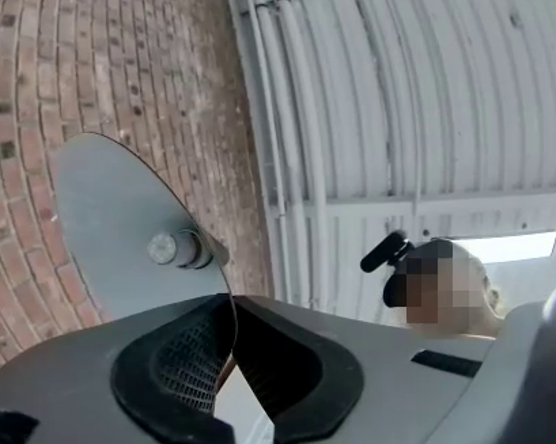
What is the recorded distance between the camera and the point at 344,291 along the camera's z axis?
2061 mm

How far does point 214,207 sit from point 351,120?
50.50 inches

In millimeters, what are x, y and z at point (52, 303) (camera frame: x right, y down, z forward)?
(-537, 235, 311)

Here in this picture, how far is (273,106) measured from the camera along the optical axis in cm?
126.1

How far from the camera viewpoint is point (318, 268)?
1.627 m

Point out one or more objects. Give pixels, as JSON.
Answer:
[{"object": "shade", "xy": [118, 228]}, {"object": "person", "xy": [441, 287]}]

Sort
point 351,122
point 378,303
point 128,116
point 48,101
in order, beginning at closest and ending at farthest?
point 48,101 < point 128,116 < point 351,122 < point 378,303

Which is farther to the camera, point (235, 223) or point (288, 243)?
point (288, 243)

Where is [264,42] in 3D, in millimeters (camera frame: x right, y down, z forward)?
(-27, -1197, 1093)

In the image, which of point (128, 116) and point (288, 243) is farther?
point (288, 243)

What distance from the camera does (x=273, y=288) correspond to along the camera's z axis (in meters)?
1.858

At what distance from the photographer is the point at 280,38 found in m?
1.161

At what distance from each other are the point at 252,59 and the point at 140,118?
1.195 m

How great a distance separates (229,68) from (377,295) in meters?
2.289

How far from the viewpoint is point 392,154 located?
154.6 centimetres

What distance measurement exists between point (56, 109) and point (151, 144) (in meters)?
0.335

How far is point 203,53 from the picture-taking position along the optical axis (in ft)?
2.672

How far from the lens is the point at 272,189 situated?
1.617 metres
